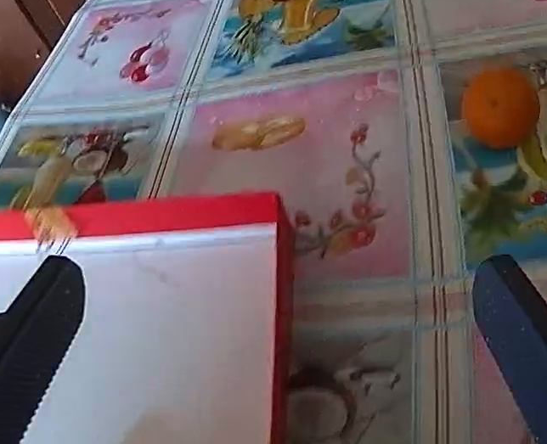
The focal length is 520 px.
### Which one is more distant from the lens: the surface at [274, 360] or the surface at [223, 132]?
surface at [223, 132]

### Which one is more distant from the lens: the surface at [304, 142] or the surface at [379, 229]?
surface at [304, 142]

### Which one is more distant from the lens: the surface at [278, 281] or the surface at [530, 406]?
surface at [278, 281]

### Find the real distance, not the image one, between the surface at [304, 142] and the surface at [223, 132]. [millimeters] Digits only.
51

